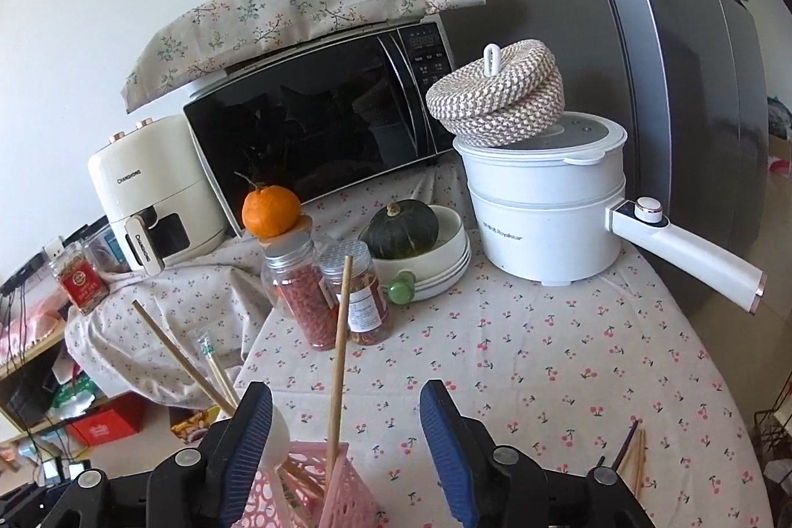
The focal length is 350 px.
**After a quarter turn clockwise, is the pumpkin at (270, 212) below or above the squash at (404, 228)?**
above

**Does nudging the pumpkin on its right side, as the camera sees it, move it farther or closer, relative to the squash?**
farther

